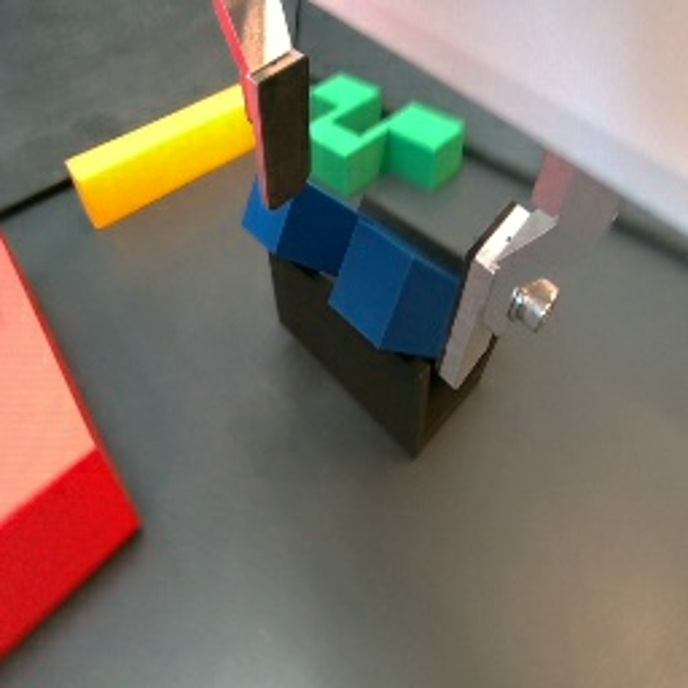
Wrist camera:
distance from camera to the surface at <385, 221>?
28.5 centimetres

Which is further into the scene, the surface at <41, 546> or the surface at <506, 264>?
the surface at <41, 546>

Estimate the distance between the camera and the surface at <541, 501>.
20.3 centimetres

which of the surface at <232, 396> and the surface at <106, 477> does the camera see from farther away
the surface at <232, 396>

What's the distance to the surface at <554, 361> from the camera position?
25.2 centimetres

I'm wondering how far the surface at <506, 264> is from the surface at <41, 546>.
19.0 centimetres

